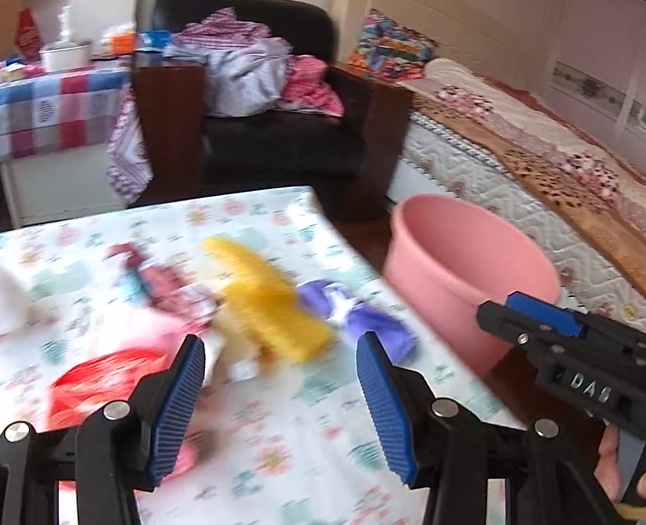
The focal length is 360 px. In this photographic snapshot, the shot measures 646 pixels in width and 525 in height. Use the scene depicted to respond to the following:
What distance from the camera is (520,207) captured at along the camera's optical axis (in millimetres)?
926

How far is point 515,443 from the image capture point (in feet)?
0.23

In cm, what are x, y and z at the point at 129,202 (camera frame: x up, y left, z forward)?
(17.0, 54.5, 89.5)

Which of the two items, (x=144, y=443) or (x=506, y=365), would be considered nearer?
(x=144, y=443)

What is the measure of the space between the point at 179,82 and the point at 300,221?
0.64 m

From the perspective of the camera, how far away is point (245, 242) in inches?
14.01

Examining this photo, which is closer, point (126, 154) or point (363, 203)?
point (126, 154)

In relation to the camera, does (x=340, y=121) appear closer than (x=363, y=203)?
Yes

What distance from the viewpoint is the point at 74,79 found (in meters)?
0.64

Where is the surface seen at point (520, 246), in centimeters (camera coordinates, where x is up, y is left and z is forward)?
(2.0, -27.8, 44.7)

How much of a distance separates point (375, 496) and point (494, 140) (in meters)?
1.17

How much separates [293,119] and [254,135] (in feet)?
0.63

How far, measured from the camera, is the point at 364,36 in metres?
1.45

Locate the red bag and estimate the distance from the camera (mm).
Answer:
(101, 386), 160 mm

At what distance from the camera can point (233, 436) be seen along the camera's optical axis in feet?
0.66

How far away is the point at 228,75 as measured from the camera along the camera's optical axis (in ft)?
3.16

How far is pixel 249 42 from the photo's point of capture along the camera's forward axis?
3.794 feet

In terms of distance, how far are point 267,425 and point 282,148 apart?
93.3 cm
